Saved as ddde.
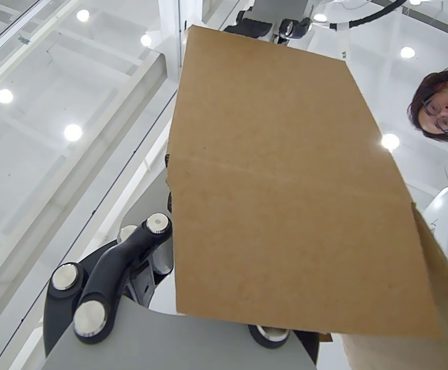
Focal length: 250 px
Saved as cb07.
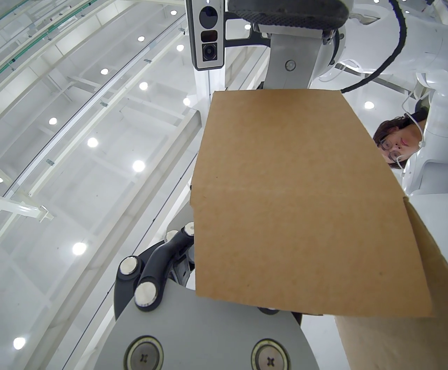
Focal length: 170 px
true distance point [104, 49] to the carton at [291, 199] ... 585 cm
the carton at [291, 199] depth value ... 6 cm
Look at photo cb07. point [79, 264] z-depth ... 301 cm
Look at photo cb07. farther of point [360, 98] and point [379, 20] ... point [360, 98]
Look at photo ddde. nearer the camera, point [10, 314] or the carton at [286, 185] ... the carton at [286, 185]
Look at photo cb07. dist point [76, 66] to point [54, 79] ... 59 cm
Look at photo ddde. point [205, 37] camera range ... 10 cm
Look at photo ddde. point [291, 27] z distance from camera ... 16 cm
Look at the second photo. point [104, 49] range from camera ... 401 cm
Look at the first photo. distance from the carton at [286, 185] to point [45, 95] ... 436 cm
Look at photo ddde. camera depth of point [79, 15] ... 339 cm
